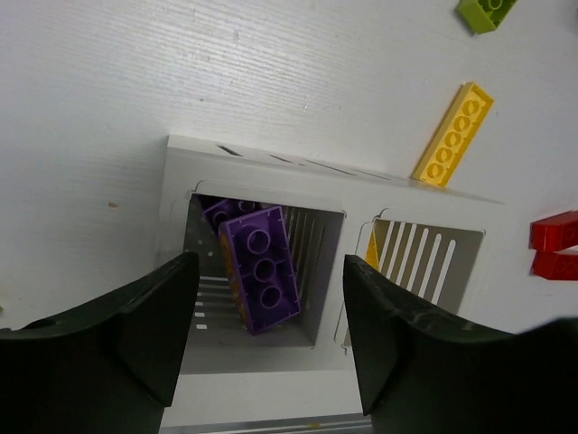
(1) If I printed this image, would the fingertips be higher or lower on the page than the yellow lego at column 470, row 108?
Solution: Lower.
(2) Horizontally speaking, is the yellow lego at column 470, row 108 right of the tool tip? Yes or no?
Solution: Yes.
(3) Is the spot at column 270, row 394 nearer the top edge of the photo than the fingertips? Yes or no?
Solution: No.
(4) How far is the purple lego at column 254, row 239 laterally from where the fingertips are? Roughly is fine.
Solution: 9 mm left.
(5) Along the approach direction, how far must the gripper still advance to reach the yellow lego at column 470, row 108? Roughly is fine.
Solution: 203 mm.
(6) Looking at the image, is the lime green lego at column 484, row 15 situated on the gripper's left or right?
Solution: Right.
